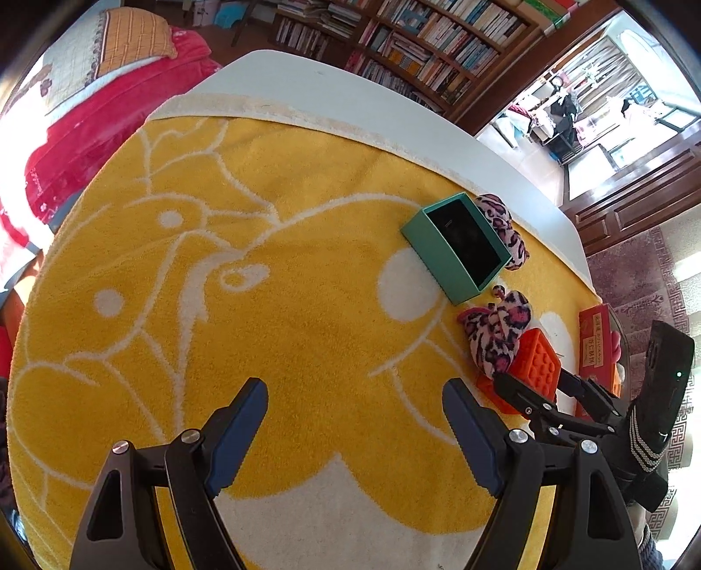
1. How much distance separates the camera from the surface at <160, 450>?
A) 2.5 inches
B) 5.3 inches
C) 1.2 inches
A)
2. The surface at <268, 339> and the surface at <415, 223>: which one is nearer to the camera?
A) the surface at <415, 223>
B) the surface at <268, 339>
B)
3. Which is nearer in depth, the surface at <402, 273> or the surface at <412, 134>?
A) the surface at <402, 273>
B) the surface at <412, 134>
A)
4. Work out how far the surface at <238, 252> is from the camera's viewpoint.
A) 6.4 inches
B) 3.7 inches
A)
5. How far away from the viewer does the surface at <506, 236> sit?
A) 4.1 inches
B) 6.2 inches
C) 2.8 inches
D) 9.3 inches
D)
